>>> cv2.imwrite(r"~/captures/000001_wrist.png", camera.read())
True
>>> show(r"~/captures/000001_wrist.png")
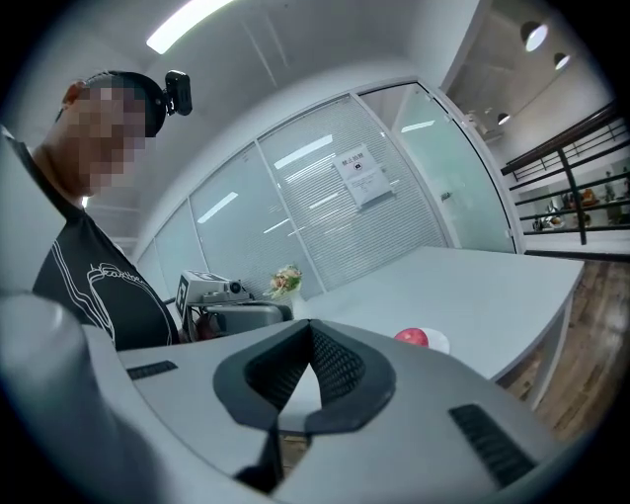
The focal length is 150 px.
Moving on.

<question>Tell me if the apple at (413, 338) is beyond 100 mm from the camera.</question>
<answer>Yes</answer>
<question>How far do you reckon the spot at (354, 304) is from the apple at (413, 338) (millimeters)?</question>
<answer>Roughly 472 mm</answer>
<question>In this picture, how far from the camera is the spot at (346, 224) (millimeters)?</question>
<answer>Roughly 1164 mm</answer>
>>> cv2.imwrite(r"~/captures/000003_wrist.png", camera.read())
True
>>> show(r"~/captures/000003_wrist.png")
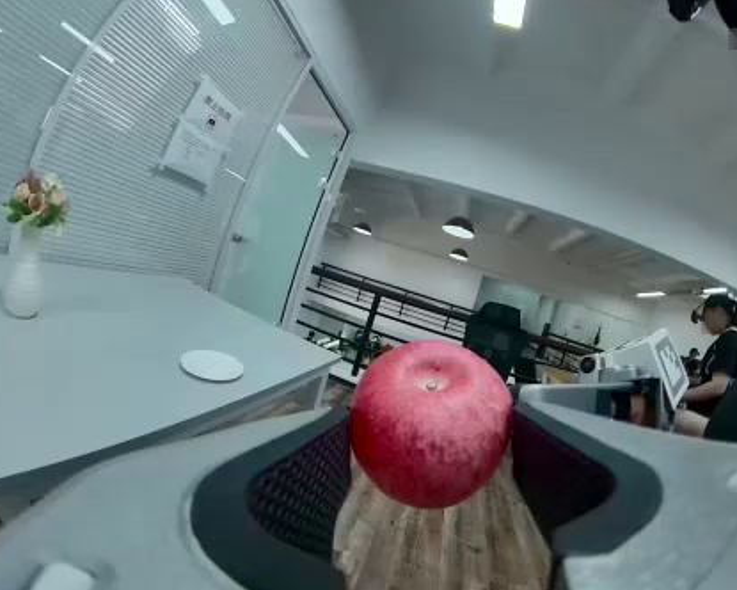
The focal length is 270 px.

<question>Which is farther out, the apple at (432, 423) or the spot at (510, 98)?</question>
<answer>The spot at (510, 98)</answer>
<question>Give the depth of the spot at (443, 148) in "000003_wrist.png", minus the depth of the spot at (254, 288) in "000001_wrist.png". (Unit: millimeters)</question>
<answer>972 mm</answer>
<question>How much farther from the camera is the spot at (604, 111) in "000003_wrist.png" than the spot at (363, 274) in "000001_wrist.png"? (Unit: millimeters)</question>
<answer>608 mm</answer>
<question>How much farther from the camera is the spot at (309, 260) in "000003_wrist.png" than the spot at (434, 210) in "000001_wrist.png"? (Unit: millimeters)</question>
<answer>1604 mm</answer>
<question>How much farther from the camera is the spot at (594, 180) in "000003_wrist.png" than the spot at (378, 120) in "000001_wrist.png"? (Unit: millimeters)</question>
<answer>844 mm</answer>
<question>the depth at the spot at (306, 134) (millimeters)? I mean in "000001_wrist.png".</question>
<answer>Roughly 1181 mm</answer>
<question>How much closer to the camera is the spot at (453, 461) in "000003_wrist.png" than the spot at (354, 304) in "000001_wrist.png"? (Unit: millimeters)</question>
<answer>623 mm</answer>
